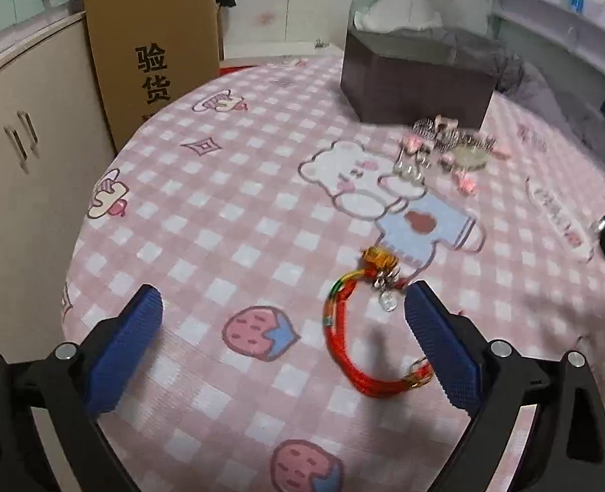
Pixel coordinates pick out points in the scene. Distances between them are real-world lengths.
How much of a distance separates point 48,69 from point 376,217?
0.878 metres

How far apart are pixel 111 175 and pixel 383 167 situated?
20.2 centimetres

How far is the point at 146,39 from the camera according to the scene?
2.410 feet

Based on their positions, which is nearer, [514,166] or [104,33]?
[514,166]

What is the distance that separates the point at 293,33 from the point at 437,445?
6.044 feet

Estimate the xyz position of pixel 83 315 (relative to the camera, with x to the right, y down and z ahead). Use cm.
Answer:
(-10.8, 3.9, 12.6)

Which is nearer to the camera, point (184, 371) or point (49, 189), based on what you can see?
point (184, 371)

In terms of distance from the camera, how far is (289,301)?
14.6 cm

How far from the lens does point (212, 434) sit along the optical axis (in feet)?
0.340

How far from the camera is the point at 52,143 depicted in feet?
1.903

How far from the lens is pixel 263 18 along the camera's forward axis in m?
1.335

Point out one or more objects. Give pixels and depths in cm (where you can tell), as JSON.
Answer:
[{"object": "red cord bracelet", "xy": [338, 332]}, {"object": "checked cloth", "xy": [206, 216], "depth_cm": 17.5}]

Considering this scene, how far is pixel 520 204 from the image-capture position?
207 mm

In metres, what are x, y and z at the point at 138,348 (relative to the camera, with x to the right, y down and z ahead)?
(-0.054, 0.037, 0.091)

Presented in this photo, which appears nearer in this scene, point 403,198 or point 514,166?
point 403,198

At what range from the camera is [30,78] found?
0.433 m

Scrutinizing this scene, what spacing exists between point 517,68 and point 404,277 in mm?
1225

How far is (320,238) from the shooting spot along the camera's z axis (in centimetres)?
17.2
